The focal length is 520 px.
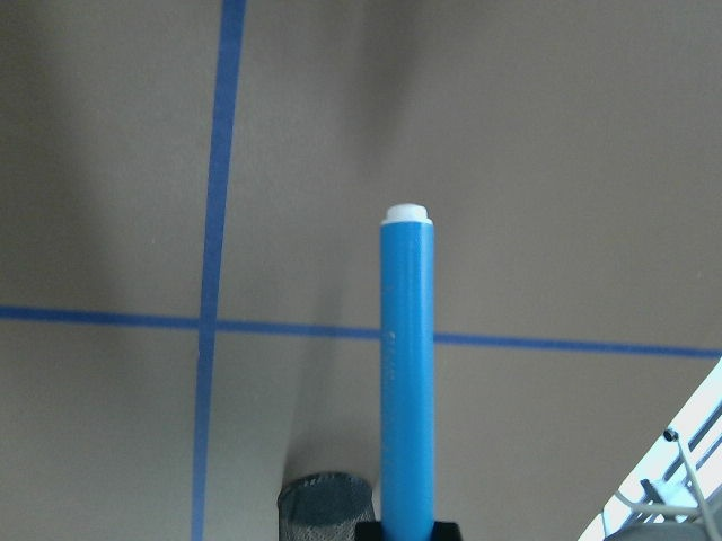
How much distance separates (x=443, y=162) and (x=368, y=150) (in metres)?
0.045

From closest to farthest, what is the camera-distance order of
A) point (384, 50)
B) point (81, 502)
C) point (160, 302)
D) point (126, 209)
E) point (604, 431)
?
point (384, 50)
point (126, 209)
point (160, 302)
point (81, 502)
point (604, 431)

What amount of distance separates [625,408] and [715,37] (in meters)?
0.303

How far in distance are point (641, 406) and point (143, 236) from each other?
42.0cm

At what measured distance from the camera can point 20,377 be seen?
1.141ft

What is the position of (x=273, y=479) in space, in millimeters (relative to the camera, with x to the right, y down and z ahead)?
(-76, 182, 449)

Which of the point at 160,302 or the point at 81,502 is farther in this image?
the point at 81,502

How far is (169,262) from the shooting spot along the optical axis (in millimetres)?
313

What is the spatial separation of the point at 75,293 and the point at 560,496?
48.3 centimetres

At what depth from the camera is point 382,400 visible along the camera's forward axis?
13.9cm

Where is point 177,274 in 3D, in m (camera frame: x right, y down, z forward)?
(-0.113, 0.004, 0.319)

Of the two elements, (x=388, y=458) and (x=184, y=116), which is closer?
(x=388, y=458)

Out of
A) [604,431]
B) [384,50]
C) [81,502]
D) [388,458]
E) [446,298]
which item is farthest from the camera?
[604,431]

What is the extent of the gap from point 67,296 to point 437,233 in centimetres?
23.2

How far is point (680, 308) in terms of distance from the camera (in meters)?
0.396

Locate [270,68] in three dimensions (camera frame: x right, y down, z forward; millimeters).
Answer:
(-45, -100, 258)

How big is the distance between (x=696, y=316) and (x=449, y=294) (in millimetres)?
206

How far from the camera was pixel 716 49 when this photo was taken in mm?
278

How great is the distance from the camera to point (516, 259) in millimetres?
348

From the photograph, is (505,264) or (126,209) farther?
(505,264)

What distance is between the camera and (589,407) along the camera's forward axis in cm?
44.2

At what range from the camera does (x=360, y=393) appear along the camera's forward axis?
15.50 inches

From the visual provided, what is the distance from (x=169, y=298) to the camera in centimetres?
32.7
